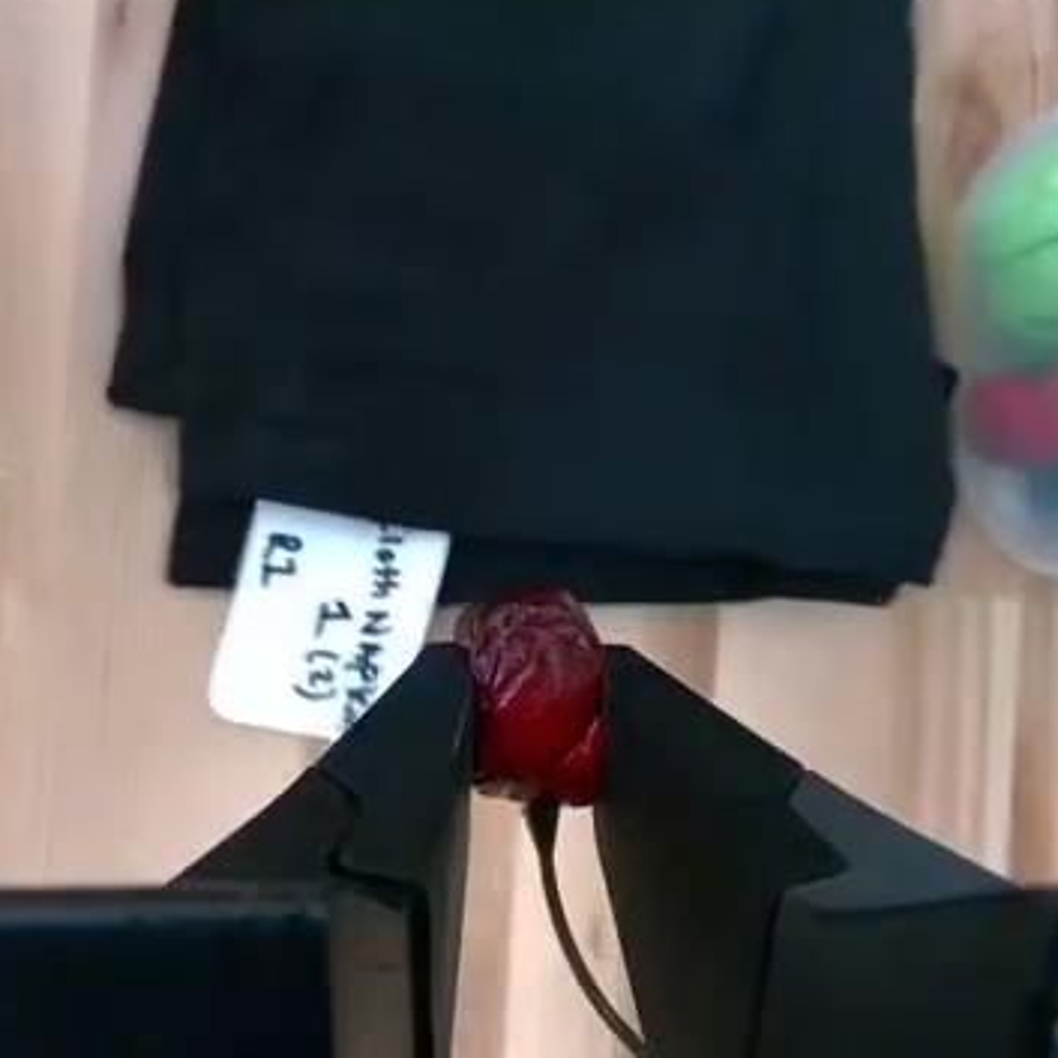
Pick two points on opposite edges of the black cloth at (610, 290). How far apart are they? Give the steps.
Actual size: about 15.6 cm
Opposite edges: (127, 290), (924, 290)
Size in pixels = 924 - 127 = 797 px
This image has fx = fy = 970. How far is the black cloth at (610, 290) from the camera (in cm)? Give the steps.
Depth = focal length * actual size / size in pixels = 970 * 15.6 / 797 = 19.0 cm
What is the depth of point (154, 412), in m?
0.164
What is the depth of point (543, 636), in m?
0.098
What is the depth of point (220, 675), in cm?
17.0
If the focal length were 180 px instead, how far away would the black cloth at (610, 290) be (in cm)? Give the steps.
Depth = focal length * actual size / size in pixels = 180 * 15.6 / 797 = 3.5 cm
